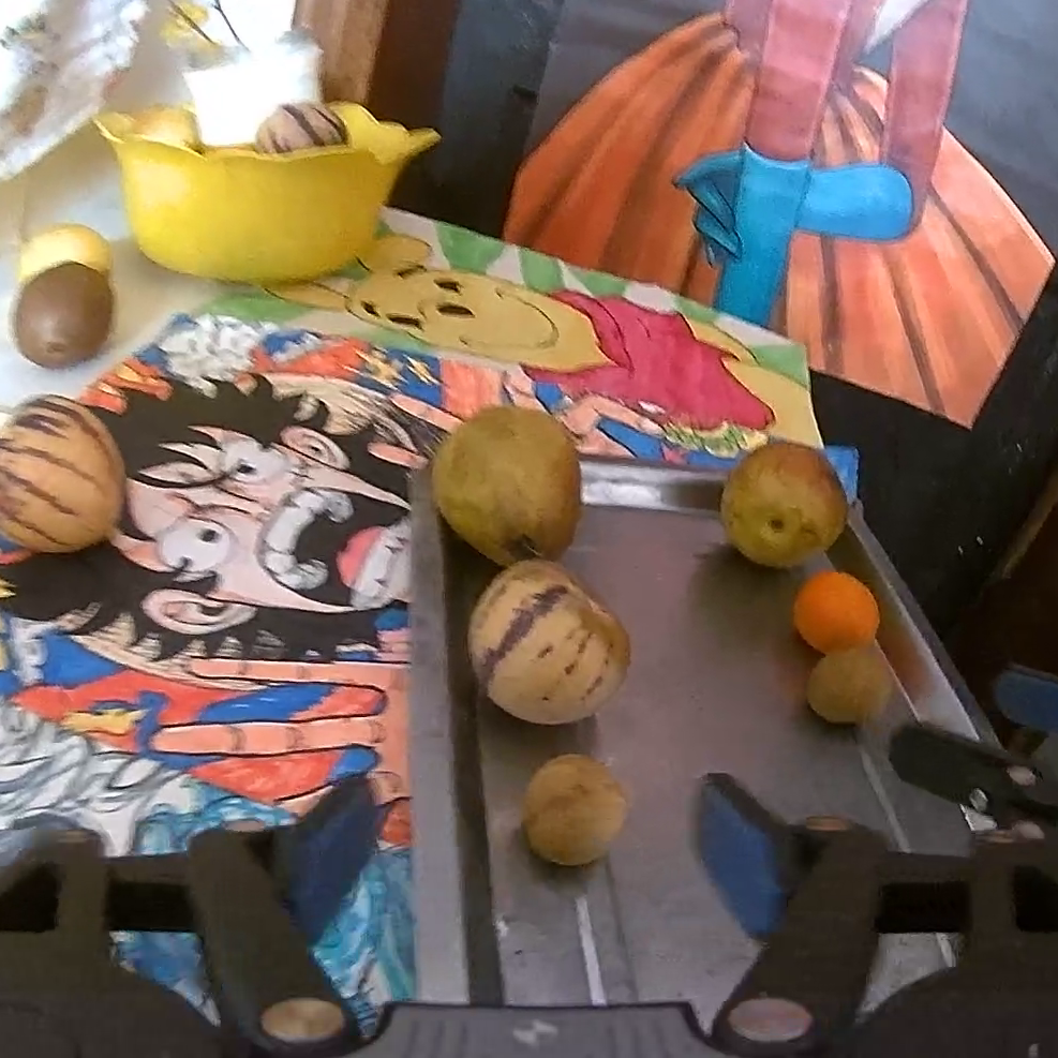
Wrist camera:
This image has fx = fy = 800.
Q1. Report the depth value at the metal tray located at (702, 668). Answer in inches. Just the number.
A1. 11.0

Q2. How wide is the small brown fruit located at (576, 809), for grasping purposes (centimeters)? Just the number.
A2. 2.8

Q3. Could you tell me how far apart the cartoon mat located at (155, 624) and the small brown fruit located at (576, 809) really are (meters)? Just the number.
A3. 0.146

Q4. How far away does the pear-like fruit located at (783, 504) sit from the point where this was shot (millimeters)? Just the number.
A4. 298

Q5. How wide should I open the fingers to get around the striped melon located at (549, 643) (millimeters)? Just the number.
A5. 47

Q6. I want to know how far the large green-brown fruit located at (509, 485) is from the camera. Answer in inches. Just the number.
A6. 10.6

